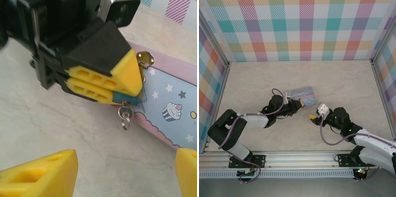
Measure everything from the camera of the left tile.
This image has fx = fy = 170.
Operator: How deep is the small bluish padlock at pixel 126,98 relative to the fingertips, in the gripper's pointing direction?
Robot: 7.0 cm.
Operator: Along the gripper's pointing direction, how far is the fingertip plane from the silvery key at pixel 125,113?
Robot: 6.3 cm.
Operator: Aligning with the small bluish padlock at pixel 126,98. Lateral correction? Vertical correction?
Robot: 0.1 cm right, 0.0 cm up.
